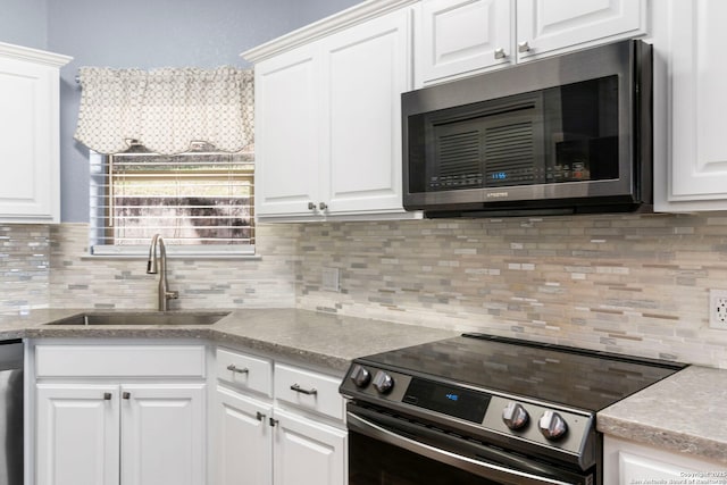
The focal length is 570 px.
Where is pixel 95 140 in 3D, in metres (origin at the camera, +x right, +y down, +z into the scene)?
(-1.37, -0.52, 2.92)

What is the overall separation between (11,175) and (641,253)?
2.63 metres

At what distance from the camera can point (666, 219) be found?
167cm

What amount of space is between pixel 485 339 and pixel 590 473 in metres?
0.89

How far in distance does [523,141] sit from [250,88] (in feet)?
5.62

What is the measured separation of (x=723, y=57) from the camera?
134cm

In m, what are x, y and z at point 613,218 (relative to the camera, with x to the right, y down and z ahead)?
(0.78, -0.07, 1.78)

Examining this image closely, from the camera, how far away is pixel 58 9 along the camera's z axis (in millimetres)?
3021

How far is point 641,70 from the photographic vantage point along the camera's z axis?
1.41m

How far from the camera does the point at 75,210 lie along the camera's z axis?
9.80ft

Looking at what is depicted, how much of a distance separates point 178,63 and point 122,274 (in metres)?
1.15

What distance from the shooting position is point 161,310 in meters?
2.84

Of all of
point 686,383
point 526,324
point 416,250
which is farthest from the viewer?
point 416,250

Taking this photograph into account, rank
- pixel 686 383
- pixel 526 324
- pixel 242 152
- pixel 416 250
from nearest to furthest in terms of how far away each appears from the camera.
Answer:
1. pixel 686 383
2. pixel 526 324
3. pixel 416 250
4. pixel 242 152

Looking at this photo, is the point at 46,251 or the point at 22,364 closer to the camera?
the point at 22,364

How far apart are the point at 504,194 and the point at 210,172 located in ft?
6.05

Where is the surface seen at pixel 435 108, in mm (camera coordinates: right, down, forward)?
(232, -431, 1830)

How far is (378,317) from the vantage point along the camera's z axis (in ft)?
8.34

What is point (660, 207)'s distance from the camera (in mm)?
1452

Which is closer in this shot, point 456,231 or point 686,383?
point 686,383

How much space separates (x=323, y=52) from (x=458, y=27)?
674 millimetres

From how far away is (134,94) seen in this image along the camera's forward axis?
2.92 meters

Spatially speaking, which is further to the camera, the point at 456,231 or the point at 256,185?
the point at 256,185
